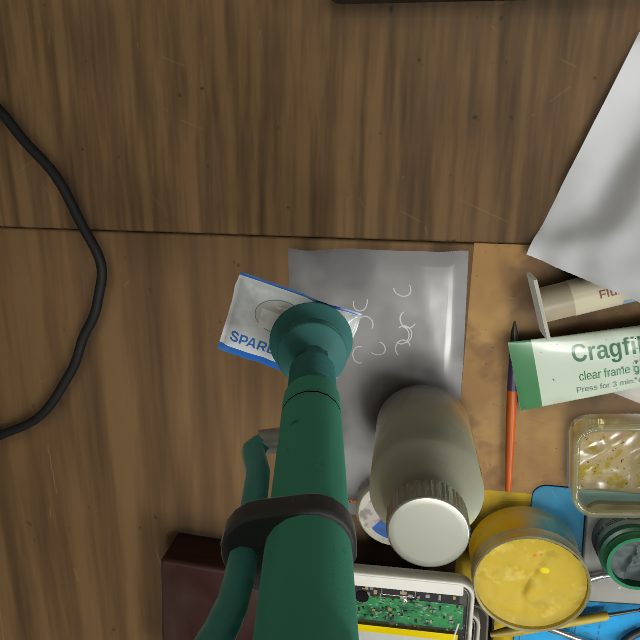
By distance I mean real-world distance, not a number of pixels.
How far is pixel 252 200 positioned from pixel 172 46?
90 millimetres

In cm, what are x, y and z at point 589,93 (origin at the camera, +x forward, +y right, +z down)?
(28.3, 13.3, -11.2)

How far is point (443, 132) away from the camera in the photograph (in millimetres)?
298

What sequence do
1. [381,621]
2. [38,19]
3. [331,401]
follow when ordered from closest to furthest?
[331,401], [38,19], [381,621]

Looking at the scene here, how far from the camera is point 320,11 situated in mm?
291

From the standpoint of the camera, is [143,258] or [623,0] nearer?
[623,0]

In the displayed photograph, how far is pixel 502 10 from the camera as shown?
10.97 inches

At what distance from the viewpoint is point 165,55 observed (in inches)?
12.11

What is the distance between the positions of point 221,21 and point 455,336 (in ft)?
0.690

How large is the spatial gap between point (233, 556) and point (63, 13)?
0.313m

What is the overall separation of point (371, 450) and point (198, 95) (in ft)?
0.747

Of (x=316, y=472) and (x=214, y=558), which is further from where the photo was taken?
(x=214, y=558)

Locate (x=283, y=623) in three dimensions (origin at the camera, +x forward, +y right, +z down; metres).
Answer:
(0.090, -0.006, 0.048)

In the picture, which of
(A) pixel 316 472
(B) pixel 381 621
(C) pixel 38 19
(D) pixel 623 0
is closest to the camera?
(A) pixel 316 472

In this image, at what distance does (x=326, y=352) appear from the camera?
8.10 inches

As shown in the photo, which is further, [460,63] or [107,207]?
[107,207]

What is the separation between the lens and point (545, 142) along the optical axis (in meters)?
0.292

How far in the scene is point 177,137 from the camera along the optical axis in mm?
319

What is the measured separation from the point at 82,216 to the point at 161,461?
16.3cm

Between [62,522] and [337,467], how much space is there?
345mm

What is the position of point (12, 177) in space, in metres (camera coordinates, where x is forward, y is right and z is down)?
(0.339, -0.182, -0.084)

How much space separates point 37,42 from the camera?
0.316 m

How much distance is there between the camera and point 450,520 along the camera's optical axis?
0.241 m
